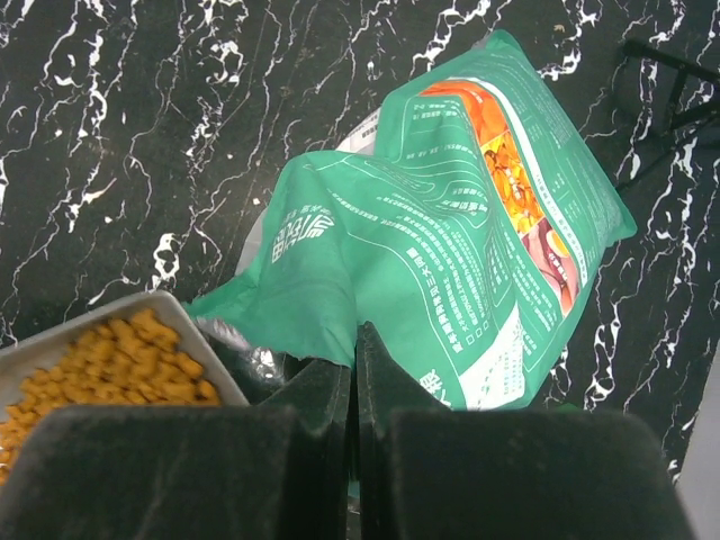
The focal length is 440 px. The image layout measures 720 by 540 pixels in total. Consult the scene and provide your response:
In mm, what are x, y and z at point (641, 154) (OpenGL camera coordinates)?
(294, 125, -456)

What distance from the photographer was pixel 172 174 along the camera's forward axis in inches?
16.15

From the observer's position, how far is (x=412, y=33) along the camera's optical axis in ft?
1.419

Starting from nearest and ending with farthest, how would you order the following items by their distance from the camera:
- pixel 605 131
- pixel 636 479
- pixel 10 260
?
pixel 636 479 < pixel 10 260 < pixel 605 131

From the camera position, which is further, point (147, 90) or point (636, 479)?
point (147, 90)

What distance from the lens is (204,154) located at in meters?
0.413

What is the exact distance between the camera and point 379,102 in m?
0.429

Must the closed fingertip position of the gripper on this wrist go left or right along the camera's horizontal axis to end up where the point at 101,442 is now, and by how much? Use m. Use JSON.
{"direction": "left", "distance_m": 0.017}

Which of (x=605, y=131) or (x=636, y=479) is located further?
(x=605, y=131)

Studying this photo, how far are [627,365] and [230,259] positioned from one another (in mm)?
416

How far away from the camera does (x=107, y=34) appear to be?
1.326ft

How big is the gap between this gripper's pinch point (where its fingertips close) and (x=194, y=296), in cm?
30.6

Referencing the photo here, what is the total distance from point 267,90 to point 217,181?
3.90 inches

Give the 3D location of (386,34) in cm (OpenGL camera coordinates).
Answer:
(2.5, 23.6, -43.0)

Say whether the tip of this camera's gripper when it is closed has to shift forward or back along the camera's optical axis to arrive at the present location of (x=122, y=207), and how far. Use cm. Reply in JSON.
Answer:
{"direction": "forward", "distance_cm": 25.7}

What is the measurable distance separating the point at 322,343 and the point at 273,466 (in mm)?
82

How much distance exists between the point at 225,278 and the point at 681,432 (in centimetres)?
49.6

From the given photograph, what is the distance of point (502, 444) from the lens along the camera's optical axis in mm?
31

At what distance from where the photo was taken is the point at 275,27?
0.419 metres

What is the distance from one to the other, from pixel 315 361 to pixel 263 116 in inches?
14.34

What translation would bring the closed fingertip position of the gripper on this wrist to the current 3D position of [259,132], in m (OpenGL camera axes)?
(-0.095, 0.155, -0.269)

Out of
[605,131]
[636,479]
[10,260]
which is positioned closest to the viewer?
[636,479]

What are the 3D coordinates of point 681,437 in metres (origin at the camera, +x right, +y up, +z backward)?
(0.339, -0.172, -0.460)

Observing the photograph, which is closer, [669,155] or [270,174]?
[270,174]

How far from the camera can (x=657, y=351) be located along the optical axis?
1.501ft

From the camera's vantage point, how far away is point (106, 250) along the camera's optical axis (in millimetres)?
405
